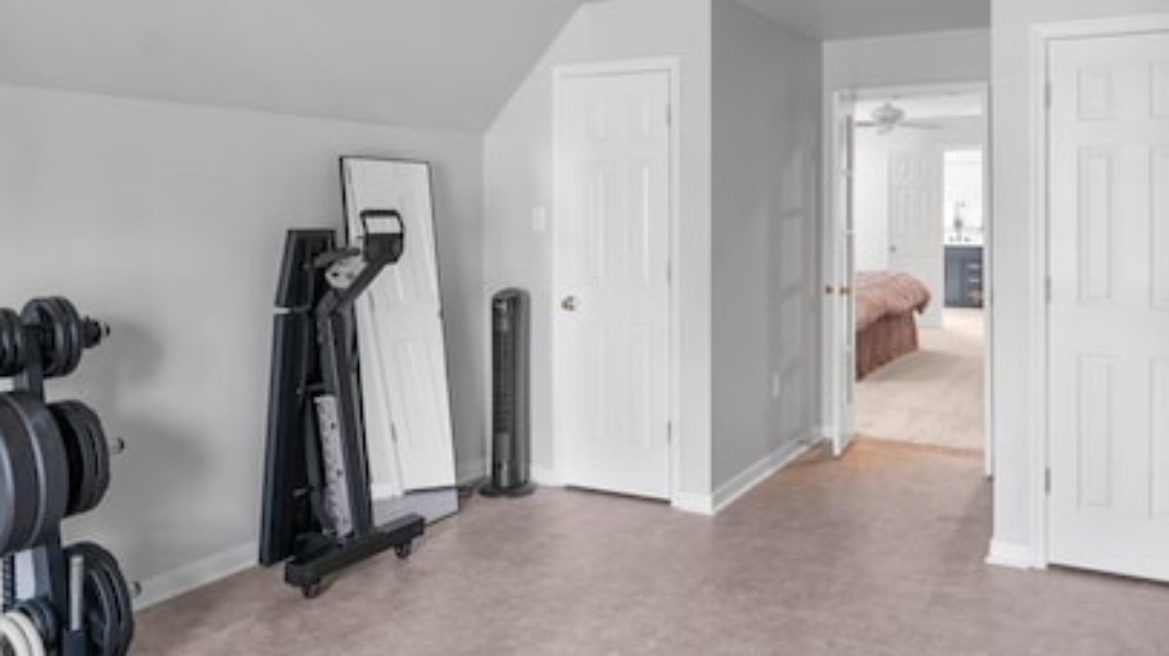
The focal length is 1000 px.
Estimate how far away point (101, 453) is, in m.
2.826
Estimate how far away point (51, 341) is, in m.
2.828
